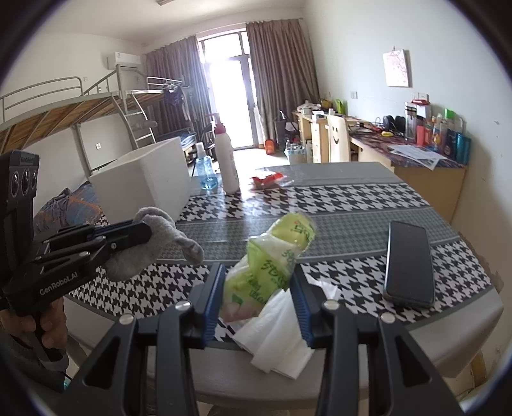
**How much distance lies between the loose white tissue at column 278, row 339 and the green tissue pack at column 272, row 262, point to point? (Unit: cm) Number only.**
10.6

**Planning a pinch grasp on the green tissue pack: how wide is it? (Unit: cm) Number only.**
3.1

**The blue bottle vs the dark phone, which is nearer the lens?**
dark phone

